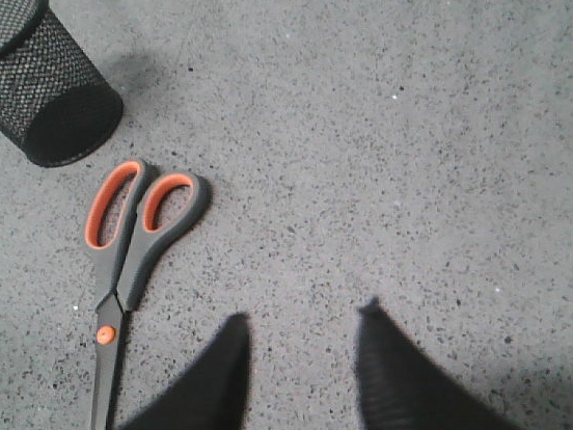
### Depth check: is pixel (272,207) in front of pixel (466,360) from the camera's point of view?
no

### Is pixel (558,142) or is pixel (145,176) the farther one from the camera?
pixel (145,176)

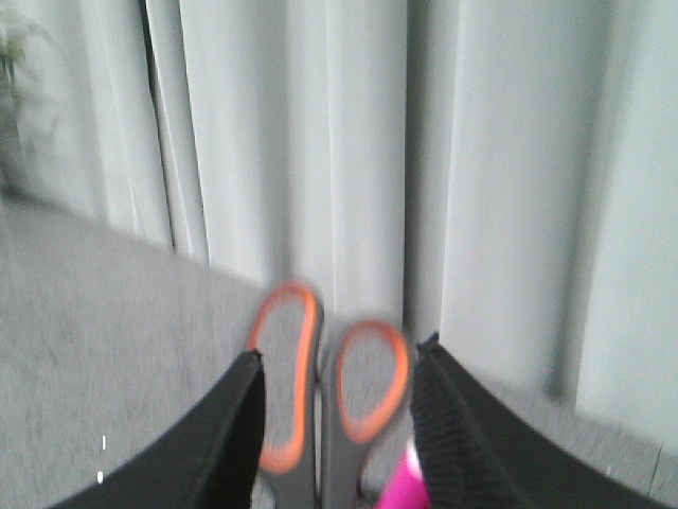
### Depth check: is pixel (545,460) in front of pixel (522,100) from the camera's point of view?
yes

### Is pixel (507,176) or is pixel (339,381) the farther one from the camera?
pixel (507,176)

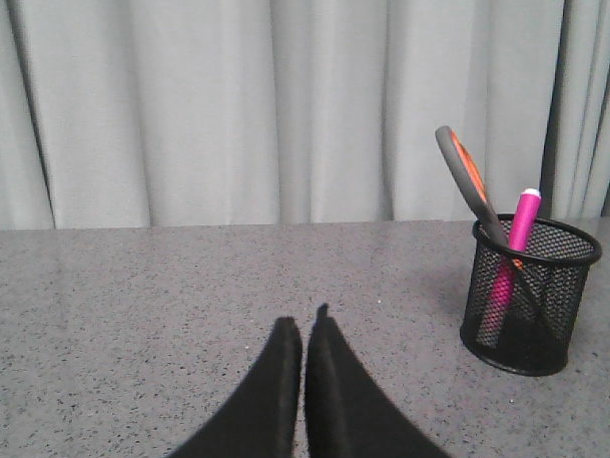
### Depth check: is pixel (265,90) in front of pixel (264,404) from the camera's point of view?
no

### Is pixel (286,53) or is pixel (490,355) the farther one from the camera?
pixel (286,53)

